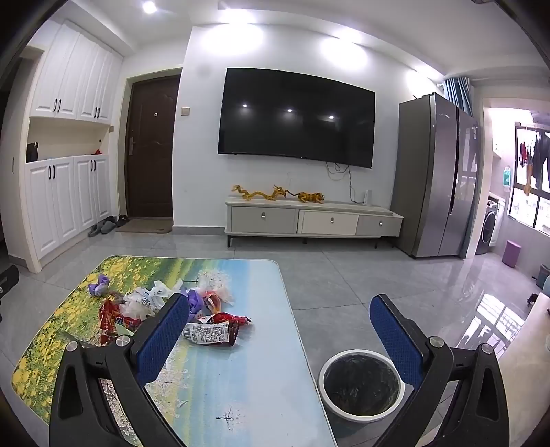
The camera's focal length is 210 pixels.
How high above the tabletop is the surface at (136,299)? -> approx. 4.6 centimetres
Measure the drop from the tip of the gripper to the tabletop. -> approx. 21.7 centimetres
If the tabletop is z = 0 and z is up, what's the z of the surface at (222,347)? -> approx. 0.0 centimetres
